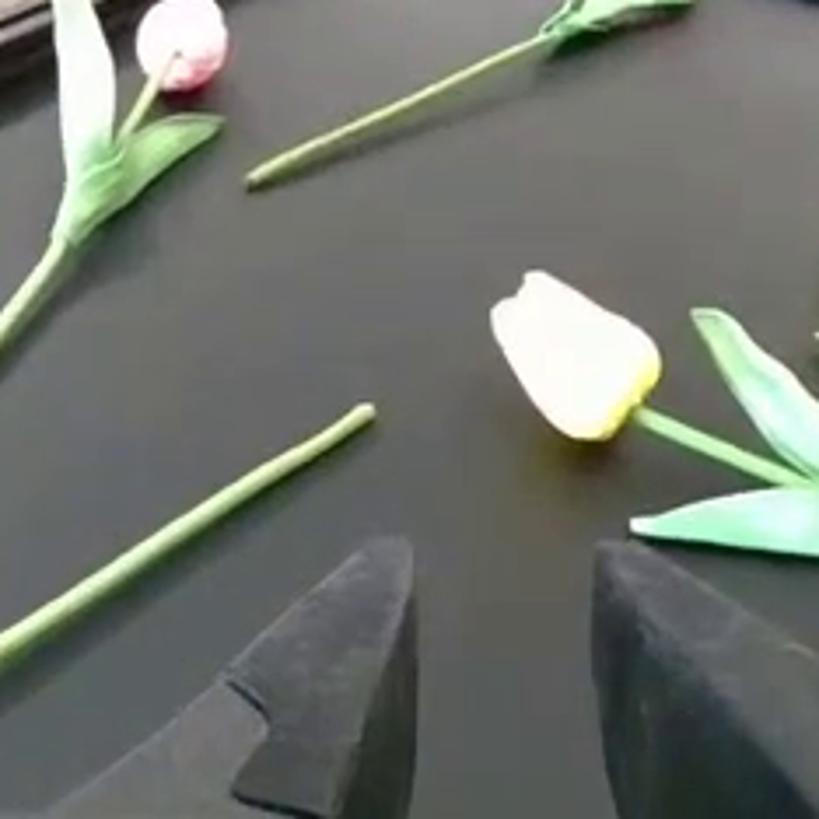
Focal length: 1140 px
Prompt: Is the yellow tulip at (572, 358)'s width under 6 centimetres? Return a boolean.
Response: True

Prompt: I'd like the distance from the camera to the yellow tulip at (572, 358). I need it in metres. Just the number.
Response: 0.283

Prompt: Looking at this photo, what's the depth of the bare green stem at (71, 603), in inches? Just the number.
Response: 9.2

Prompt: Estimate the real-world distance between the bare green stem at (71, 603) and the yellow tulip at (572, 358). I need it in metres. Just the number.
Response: 0.131

